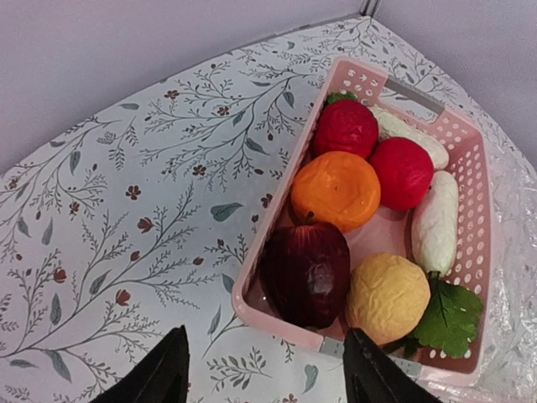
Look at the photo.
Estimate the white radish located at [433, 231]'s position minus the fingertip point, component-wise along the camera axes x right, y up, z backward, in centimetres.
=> (16.3, 1.9, -15.2)
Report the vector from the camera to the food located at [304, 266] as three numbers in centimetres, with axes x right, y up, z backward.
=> (2.8, -4.9, -19.8)
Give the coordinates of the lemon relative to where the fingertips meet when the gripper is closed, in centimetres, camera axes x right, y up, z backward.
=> (9.0, -2.2, -9.5)
